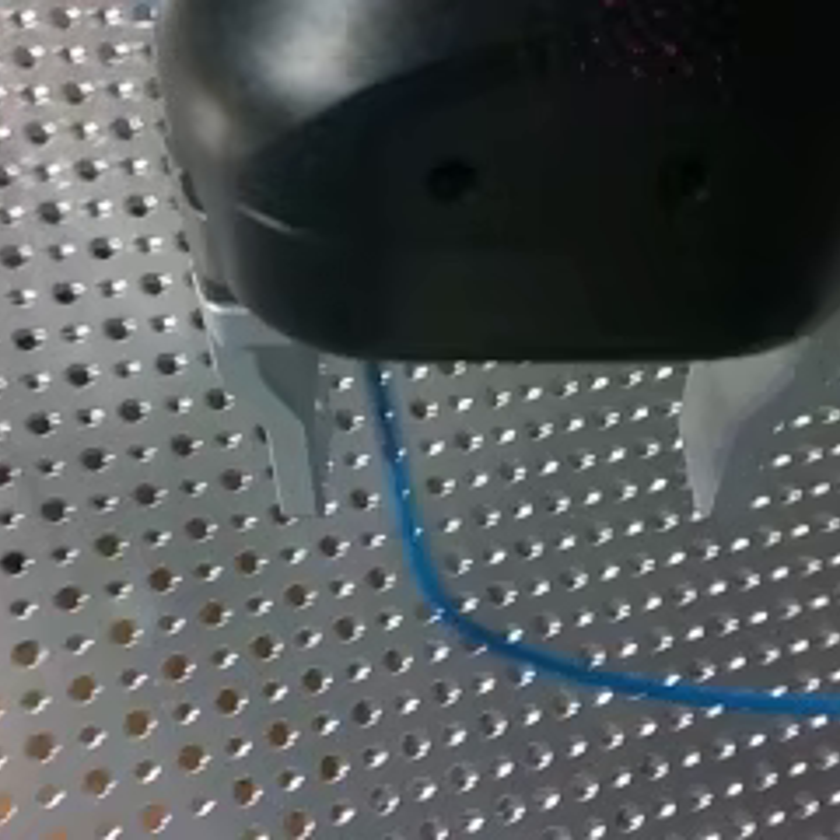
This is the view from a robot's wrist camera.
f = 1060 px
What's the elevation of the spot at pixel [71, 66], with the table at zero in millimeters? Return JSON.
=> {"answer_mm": 0}
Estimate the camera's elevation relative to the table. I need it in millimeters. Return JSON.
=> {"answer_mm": 354}
